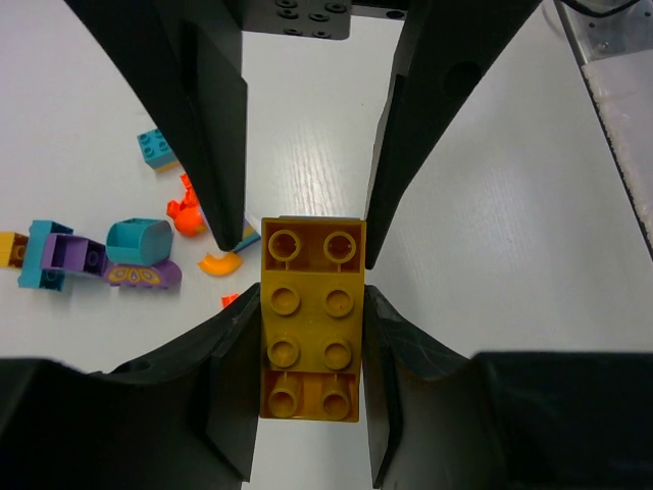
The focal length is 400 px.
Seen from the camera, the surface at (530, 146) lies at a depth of 409 mm.
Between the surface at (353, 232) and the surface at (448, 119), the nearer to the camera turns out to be the surface at (448, 119).
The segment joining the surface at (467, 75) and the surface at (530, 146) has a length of 375 mm.
